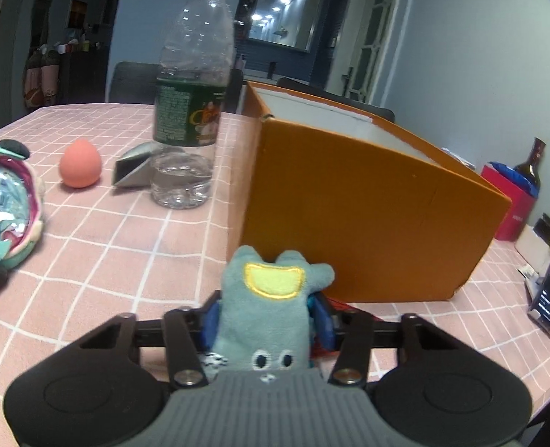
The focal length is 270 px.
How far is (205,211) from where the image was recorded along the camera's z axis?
0.800 feet

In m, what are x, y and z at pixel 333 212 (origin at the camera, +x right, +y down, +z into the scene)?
(0.031, -0.006, 0.142)

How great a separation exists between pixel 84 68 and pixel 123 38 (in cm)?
136.6

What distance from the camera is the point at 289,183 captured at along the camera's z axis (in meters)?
0.13

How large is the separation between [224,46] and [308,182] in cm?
13.9

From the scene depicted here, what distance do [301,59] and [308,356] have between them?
2.63 metres

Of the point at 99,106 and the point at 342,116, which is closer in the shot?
the point at 342,116

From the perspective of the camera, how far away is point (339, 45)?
5.446ft

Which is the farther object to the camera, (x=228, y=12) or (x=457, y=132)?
(x=457, y=132)

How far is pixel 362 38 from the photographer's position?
1553mm

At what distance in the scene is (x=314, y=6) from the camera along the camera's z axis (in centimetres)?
188.8

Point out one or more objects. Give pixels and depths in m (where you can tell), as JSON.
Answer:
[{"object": "open orange box", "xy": [364, 214], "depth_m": 0.145}, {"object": "salmon egg-shaped sponge", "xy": [81, 164], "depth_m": 0.213}, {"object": "blue-green plush toy", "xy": [269, 301], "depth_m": 0.127}, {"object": "dark bottle", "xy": [531, 163]}, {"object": "red bag", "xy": [516, 204]}, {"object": "water bottle", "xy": [190, 109]}]

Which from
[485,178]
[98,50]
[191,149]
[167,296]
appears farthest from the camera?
[98,50]

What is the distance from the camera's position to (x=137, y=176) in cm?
24.3

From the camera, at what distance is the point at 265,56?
2.14m

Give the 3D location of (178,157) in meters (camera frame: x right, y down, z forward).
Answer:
(-0.081, -0.056, 0.214)

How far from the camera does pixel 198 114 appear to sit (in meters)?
0.20

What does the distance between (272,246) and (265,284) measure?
0.03m
